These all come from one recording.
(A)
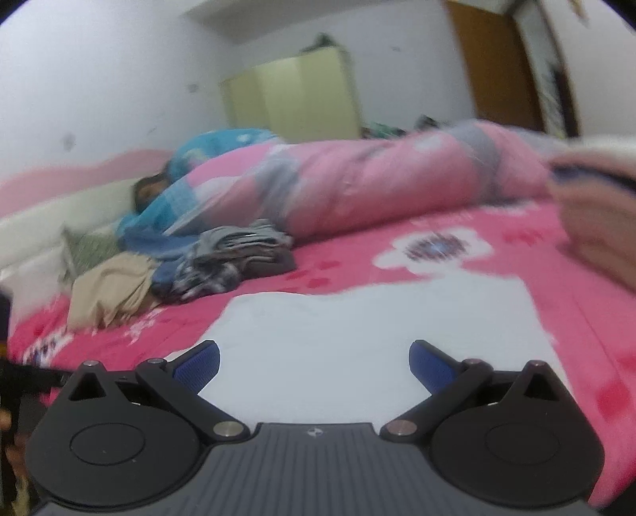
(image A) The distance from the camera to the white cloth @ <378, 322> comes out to 0.349 metres.
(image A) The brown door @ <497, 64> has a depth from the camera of 1.654 metres.
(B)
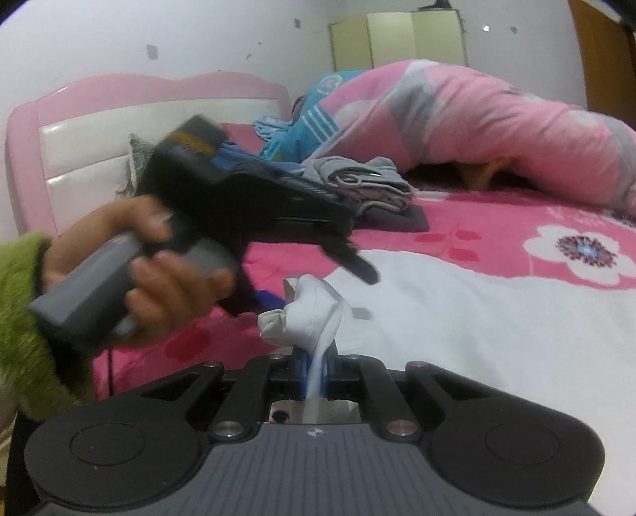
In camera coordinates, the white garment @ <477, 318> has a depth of 0.224 metres.
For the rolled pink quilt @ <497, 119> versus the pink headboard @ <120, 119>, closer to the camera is the rolled pink quilt.
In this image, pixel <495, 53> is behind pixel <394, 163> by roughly 0.908 metres.
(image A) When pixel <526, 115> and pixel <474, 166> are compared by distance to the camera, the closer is pixel <474, 166>.
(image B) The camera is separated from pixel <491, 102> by 0.510 metres.
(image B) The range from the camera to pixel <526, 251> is 0.377 metres.
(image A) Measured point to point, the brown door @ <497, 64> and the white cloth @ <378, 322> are 2.646 metres apart.
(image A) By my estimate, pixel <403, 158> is 0.744 metres from the camera.
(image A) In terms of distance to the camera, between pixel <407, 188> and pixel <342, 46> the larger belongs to pixel <342, 46>.
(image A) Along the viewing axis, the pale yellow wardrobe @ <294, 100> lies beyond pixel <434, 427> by 1.987 metres.
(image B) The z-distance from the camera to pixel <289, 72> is 1.539 metres.
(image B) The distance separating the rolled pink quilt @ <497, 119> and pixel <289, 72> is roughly 1.505 metres.
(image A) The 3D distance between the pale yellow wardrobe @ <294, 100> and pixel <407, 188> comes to 1.777 metres.
